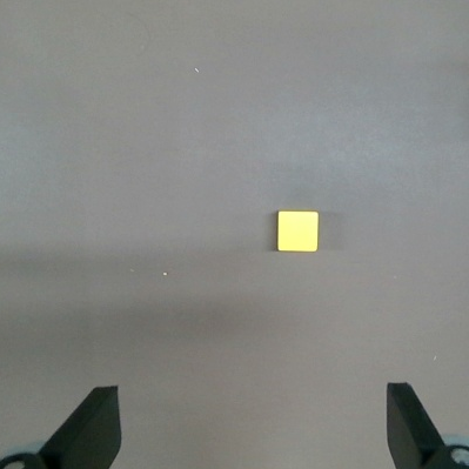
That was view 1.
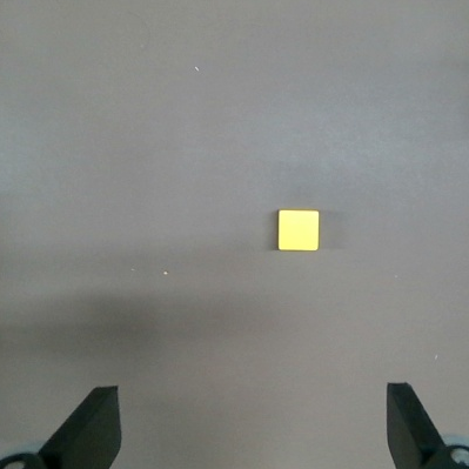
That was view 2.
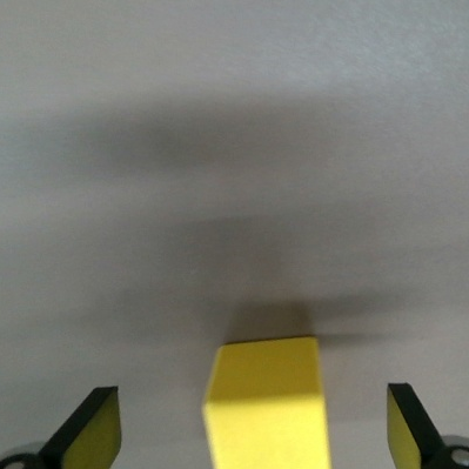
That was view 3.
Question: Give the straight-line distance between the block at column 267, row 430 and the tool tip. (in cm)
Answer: The block at column 267, row 430 is 2.9 cm away.

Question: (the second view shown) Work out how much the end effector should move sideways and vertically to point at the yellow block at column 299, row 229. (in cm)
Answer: 3.4 cm to the right and 1.0 cm up to line up with the yellow block at column 299, row 229.

